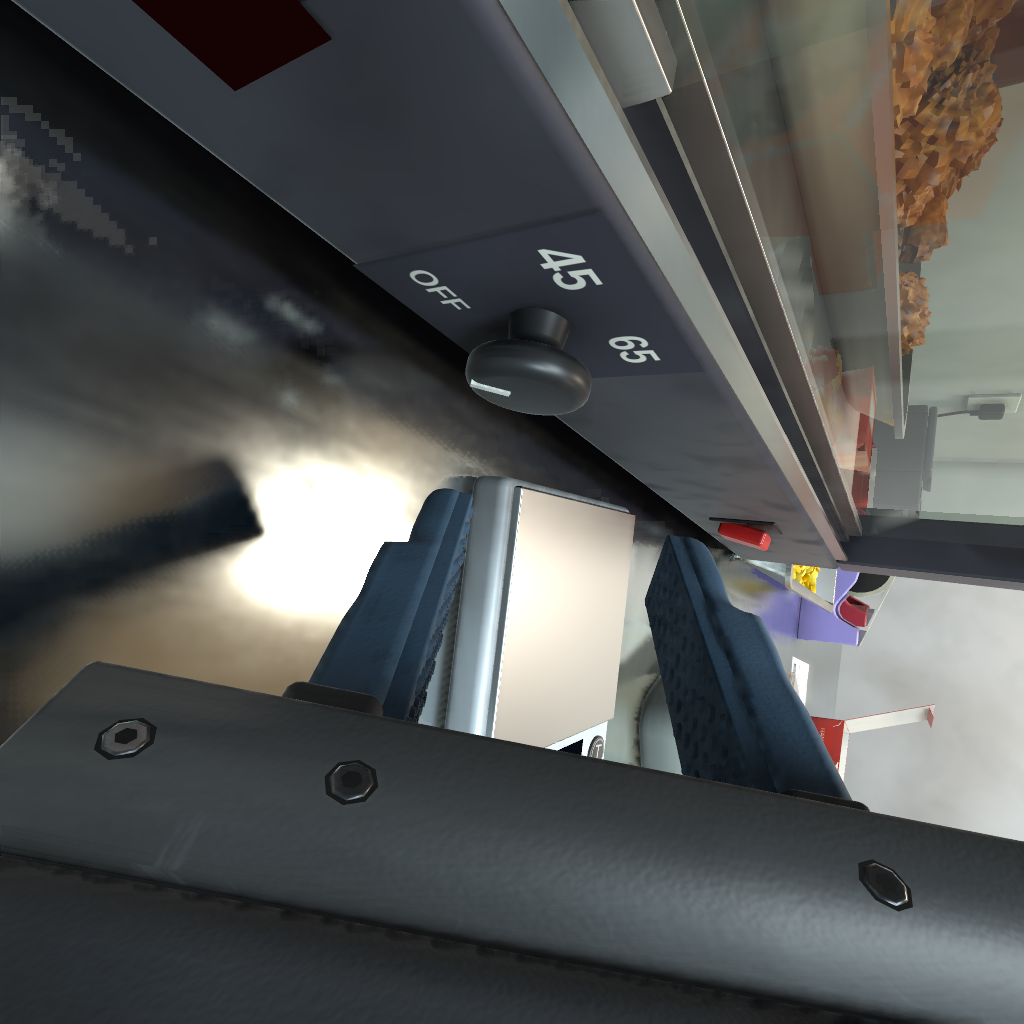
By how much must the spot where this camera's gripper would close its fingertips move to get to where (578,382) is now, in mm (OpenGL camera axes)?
(4, 40, 6)

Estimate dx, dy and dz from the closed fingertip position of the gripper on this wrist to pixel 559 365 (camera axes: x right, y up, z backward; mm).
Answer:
(-1, 43, 10)

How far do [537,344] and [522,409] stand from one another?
27mm

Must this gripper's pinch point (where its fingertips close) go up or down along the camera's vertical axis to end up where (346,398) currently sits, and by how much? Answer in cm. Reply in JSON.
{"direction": "up", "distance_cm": 4.0}

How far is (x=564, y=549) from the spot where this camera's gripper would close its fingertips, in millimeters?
84

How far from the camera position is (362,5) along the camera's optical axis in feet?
0.27

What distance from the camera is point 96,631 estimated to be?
0.12m

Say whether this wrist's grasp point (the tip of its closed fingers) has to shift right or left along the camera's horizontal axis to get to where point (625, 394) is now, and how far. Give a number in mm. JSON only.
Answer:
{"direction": "right", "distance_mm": 24}

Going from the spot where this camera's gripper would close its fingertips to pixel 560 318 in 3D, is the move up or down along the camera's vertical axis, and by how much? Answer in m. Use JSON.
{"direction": "up", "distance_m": 0.057}

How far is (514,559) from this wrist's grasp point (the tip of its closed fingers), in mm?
57

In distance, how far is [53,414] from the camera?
11.3cm

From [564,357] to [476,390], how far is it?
0.03 metres

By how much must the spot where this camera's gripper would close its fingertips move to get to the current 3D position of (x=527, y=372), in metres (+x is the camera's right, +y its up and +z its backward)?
(-0.009, 0.041, 0.010)

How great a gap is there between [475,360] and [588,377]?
0.03 m

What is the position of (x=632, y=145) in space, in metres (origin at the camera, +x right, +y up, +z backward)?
(0.019, 0.059, -0.099)

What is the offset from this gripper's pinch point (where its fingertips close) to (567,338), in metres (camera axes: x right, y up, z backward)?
(0.003, 0.055, -0.013)

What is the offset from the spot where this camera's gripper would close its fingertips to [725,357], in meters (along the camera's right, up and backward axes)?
(0.044, 0.050, -0.012)

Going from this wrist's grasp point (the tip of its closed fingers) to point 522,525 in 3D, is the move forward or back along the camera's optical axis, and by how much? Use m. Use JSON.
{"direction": "forward", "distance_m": 0.058}

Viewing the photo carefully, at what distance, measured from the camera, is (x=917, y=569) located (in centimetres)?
39.4

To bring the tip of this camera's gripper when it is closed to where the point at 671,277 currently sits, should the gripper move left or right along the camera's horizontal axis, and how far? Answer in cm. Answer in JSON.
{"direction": "right", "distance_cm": 2.2}
